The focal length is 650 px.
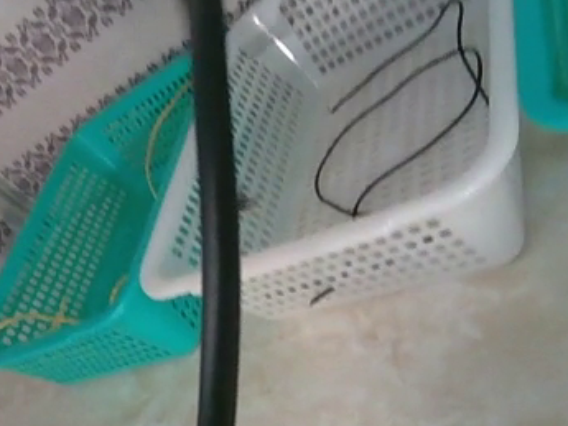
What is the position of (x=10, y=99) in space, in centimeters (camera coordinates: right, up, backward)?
(-36.3, 15.2, -82.5)

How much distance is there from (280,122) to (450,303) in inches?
10.52

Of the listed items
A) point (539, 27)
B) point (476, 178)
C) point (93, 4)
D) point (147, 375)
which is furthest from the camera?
point (93, 4)

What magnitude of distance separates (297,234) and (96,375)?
0.777ft

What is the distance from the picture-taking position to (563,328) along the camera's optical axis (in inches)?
14.06

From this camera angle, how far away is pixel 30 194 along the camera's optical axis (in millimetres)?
964

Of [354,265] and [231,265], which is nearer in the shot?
[231,265]

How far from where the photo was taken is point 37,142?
34.63 inches

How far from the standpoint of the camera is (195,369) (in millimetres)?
524

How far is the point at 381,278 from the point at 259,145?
21.6 cm

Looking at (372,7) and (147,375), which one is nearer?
(147,375)

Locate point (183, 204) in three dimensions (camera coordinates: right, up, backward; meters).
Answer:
(-0.079, 0.006, -0.499)

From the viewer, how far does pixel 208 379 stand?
0.062 metres

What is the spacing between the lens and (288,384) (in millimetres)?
451

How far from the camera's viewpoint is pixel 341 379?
426mm

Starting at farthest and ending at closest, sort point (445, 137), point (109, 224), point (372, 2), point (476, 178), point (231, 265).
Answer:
point (109, 224) → point (372, 2) → point (445, 137) → point (476, 178) → point (231, 265)

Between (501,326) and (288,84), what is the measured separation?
345mm

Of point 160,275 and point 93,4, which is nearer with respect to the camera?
point 160,275

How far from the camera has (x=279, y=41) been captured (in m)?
0.643

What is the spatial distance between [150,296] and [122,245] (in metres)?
0.322

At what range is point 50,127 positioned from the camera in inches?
33.67

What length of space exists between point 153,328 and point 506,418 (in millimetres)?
257

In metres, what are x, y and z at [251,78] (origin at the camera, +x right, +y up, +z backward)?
(-0.032, 0.126, -0.616)
